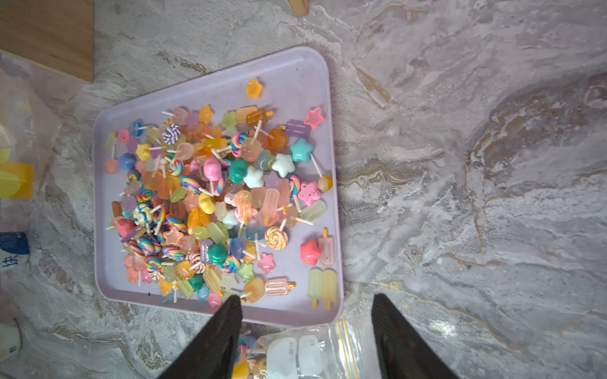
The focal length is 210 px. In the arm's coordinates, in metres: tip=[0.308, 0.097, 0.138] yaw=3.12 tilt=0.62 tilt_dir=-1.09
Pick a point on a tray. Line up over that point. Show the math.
Tray: pixel (291, 73)
Spot straight below the gripper: (346, 249)
Gap right in the image ~ -0.056 m
Gap up in the image ~ 0.176 m
Image right, in the arm's axes = (cos(yaw), sin(yaw)) = (cos(3.12), sin(3.12)) = (-1.000, 0.022)
Image up, in the arm's axes = (-sin(yaw), cos(yaw)) = (-0.022, -1.000)
Move = gap right * image right + gap up * image up = -0.056 * (-1.000, 0.022) + 0.176 * (-0.022, -1.000) = (0.052, -0.177) m
New position = tip + move = (0.308, 0.097) + (0.052, -0.177) = (0.360, -0.080) m
Length of the move = sqrt(0.052**2 + (-0.177)**2) = 0.184 m
Already lined up (within 0.02 m)? 0.184 >= 0.02, so no
